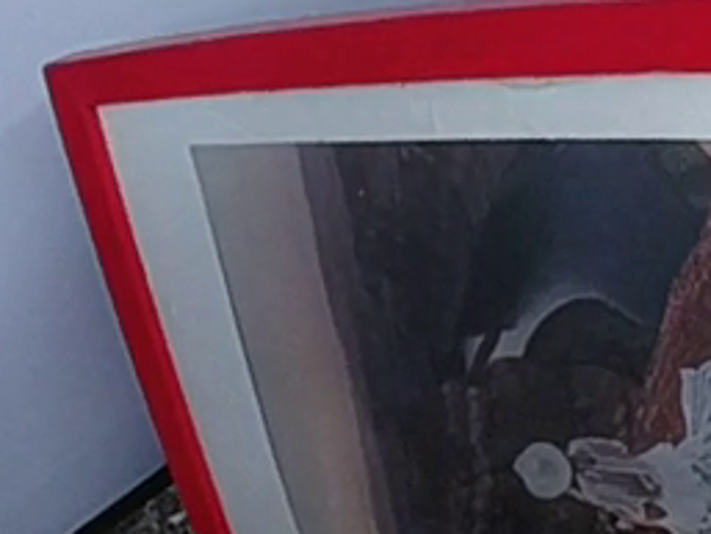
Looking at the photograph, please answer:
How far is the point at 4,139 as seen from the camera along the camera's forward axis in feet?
1.598

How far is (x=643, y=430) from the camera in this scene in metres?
0.294

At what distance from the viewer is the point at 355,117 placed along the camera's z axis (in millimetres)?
298

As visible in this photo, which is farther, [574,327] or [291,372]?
[291,372]

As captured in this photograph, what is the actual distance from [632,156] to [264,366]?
178mm

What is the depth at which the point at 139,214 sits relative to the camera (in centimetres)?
37.3

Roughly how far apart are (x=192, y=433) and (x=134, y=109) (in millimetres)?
150

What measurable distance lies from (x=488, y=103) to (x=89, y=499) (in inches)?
18.93

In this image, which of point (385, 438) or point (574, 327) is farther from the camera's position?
point (385, 438)

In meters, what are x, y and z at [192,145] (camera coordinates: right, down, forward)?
(-0.059, -0.044, 0.341)

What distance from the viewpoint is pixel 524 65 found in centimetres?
26.0

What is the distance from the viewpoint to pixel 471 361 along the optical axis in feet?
1.045

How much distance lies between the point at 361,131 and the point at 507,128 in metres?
0.050

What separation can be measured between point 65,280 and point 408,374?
28.7 cm

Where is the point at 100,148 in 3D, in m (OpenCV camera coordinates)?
(-0.101, -0.047, 0.368)

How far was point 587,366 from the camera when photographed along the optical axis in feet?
0.968

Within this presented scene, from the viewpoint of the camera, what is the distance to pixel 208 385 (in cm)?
39.7

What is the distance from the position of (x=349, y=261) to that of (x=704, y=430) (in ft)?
0.430

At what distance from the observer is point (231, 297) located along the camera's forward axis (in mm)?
366

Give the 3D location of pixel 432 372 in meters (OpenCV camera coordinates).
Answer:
(0.027, 0.037, 0.329)
